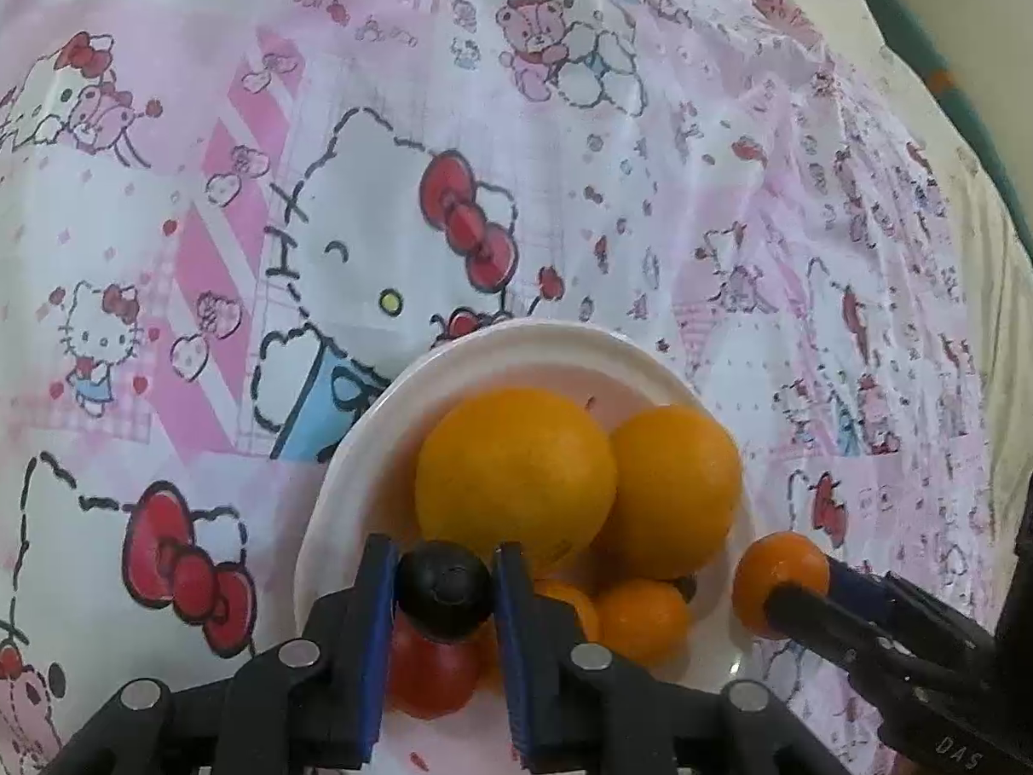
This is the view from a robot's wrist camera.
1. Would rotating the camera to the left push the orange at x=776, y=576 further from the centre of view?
yes
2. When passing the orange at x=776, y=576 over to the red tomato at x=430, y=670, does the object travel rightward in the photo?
no
